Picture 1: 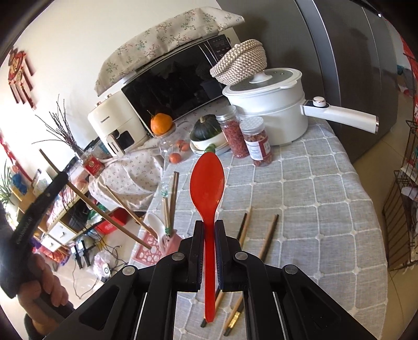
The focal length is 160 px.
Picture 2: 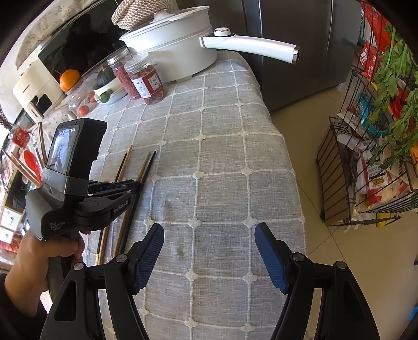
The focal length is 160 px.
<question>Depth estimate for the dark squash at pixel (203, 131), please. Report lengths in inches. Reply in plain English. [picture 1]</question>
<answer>Around 19.0 in.</answer>
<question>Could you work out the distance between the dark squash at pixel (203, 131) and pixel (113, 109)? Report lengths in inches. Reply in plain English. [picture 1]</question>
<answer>Somewhere around 17.2 in.</answer>
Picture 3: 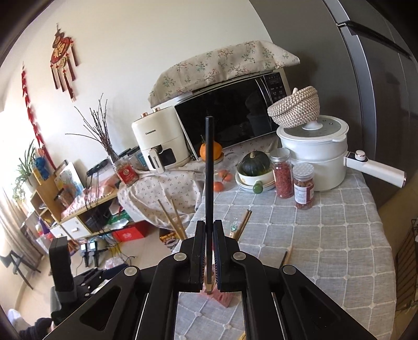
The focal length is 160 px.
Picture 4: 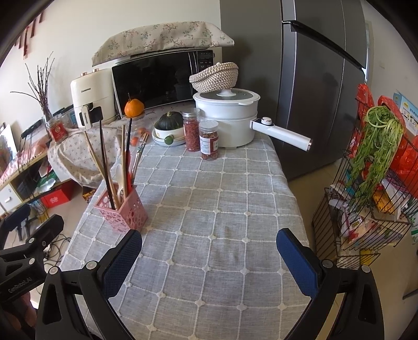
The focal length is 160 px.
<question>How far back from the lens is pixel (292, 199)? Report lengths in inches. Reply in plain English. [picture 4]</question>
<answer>The depth is 15.1 in.</answer>
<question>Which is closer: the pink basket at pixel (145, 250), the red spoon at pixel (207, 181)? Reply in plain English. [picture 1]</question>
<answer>The red spoon is the nearer one.</answer>
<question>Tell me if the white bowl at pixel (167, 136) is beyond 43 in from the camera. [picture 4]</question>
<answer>No</answer>
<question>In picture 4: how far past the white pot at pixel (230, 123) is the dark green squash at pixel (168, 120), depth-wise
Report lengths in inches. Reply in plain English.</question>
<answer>About 2.8 in.</answer>
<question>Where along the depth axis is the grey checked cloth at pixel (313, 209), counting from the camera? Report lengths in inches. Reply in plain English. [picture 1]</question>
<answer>Looks like 10.4 in.</answer>
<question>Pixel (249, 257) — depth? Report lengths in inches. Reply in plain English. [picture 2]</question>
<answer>Close to 6.9 in.</answer>
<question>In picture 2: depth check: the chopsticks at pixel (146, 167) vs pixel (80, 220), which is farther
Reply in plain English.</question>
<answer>That would be the chopsticks at pixel (146, 167).</answer>
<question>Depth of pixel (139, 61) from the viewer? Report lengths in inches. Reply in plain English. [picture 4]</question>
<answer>Its depth is about 18.2 in.</answer>
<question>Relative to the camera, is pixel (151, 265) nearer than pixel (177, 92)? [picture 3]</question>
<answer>No</answer>
